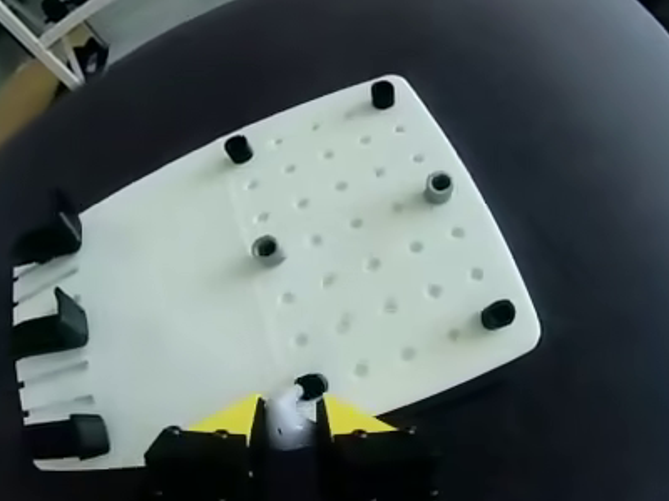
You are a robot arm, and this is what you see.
Question: What's the range from the camera to the white board at pixel column 174, row 299? Reply in plain English.
Answer: Its depth is about 15.9 centimeters.

Question: For this photo, is the point at column 539, row 112 or the black holder at pixel column 310, row 386 closer to the camera? Reply in plain English.
Answer: The black holder at pixel column 310, row 386, I think.

Question: I'm wondering how far the black holder at pixel column 310, row 386 is from the white board at pixel column 174, row 299. Reply in plain English.
Answer: 8.0 centimeters or so.

Question: How far away from the viewer does the point at column 12, row 401 sit? Reply in plain English.
Answer: Roughly 15.6 centimeters.

Question: What is the depth value of the point at column 131, row 84? Reply in plain English.
Answer: Maybe 23.5 centimeters.

Question: Of the point at column 86, row 291 and the point at column 392, row 420, which is a longer way from the camera? Reply in plain English.
Answer: The point at column 86, row 291 lies farther out.

Question: How far would I have to move to get from the point at column 12, row 401 to the point at column 86, row 291 in a straight line? Reply in plain English.
Answer: It's about 12.0 centimeters.

Question: How far away does the point at column 271, row 346 sit from the point where this was shot? Reply in plain English.
Answer: Looks like 14.6 centimeters.

